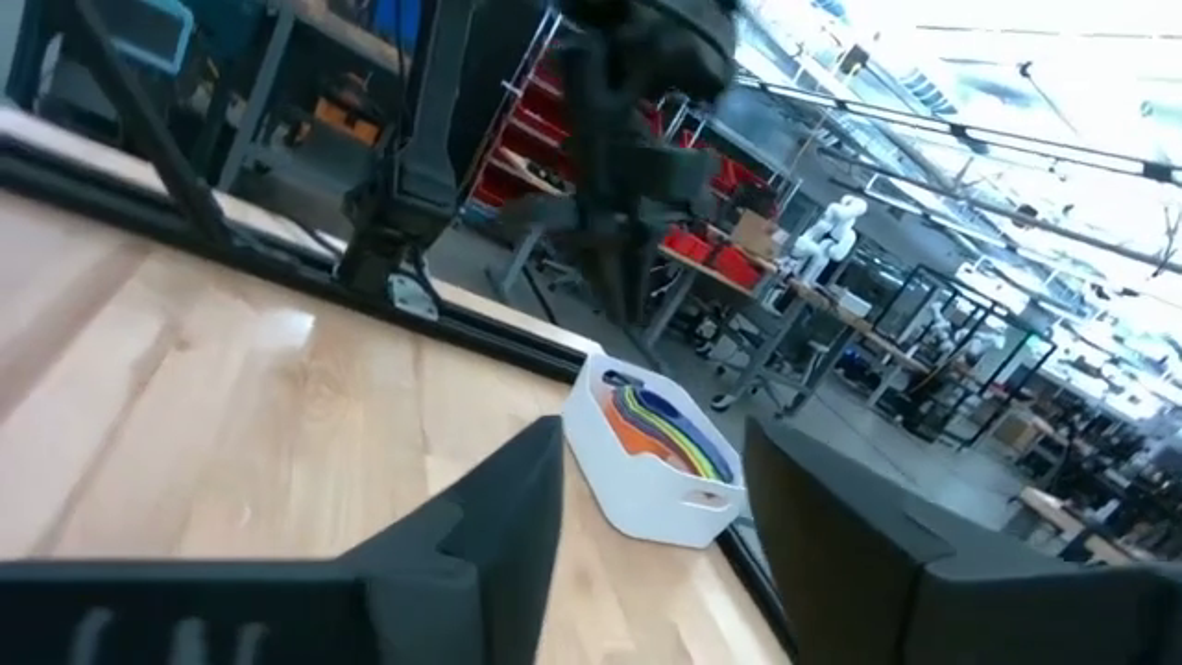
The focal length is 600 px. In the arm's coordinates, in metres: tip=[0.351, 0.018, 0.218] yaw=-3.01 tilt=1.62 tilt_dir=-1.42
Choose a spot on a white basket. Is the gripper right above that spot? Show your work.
White basket: at (671, 507)
Where the gripper would land: below the picture
Error right in the picture ~ 0.157 m
Error up in the picture ~ 0.334 m
Picture right, in the arm's axes = (cos(yaw), sin(yaw)) = (cos(-3.01), sin(-3.01)) = (-0.991, -0.131)
Picture up, in the arm's axes = (-sin(yaw), cos(yaw)) = (0.131, -0.991)
Move = error right * picture right + error up * picture up = 0.157 * (-0.991, -0.131) + 0.334 * (0.131, -0.991) = (-0.112, -0.352) m
New position = tip + move = (0.351, 0.018) + (-0.112, -0.352) = (0.239, -0.334) m
Length of the move = sqrt((-0.112)**2 + (-0.352)**2) = 0.369 m
Lined up (within 0.02 m)? 0.369 >= 0.02, so no
